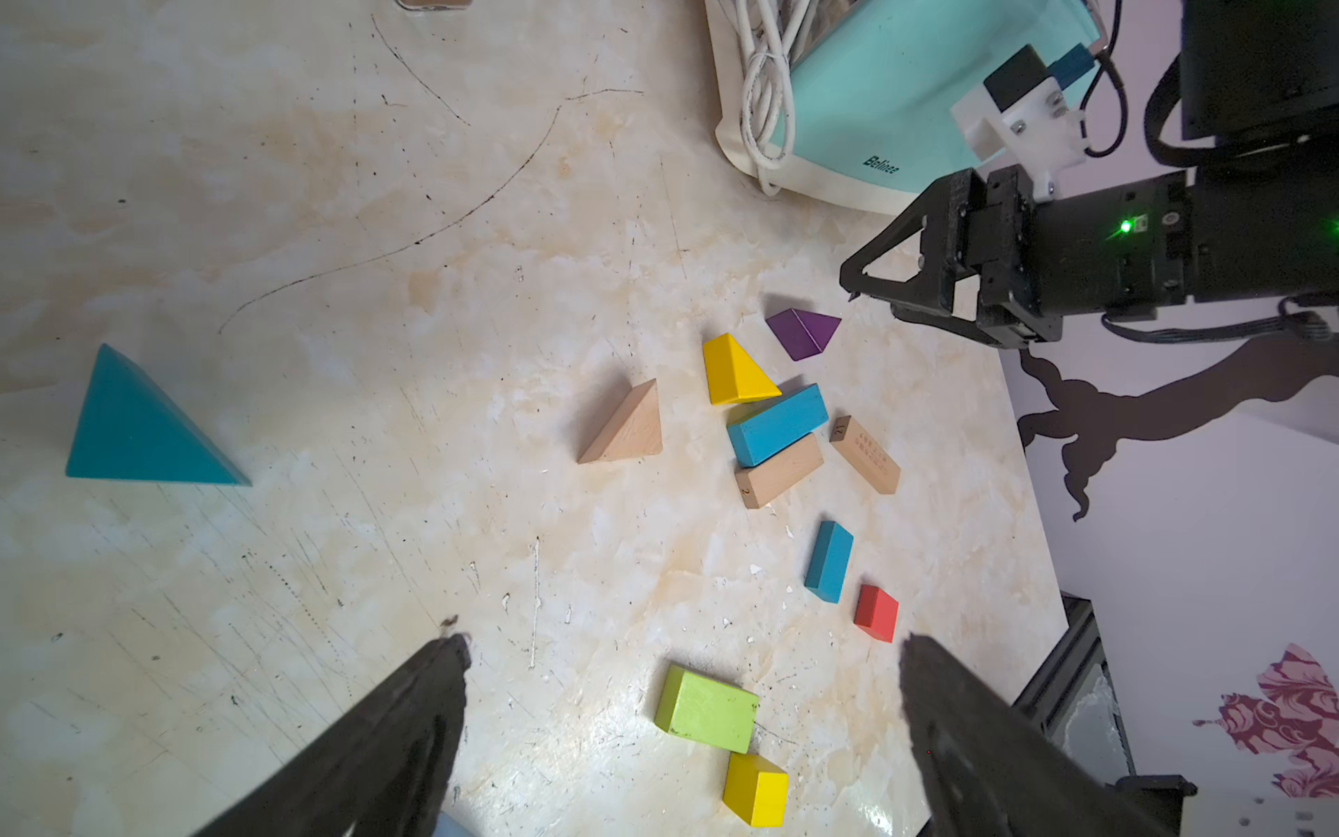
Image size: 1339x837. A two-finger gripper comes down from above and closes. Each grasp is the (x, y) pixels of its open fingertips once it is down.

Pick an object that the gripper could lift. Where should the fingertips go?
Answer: [[862, 573], [882, 654]]

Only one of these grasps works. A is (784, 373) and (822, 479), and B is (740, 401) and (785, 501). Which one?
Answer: A

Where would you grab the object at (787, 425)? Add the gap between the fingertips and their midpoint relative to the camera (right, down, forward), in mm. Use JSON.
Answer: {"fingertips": [[766, 513], [776, 386]], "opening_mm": 90, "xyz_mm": [72, 32, 343]}

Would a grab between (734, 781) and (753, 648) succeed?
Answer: No

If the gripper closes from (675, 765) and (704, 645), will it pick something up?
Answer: Yes

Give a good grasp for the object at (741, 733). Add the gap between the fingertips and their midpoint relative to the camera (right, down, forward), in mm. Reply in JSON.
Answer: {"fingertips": [[691, 761], [716, 657]], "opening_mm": 52, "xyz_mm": [18, 170, 278]}

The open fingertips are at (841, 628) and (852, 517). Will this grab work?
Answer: No

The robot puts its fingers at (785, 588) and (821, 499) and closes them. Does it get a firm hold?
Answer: No

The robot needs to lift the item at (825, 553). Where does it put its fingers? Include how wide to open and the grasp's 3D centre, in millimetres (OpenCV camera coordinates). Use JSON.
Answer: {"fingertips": [[810, 610], [839, 517]], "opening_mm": 73, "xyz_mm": [116, 114, 356]}

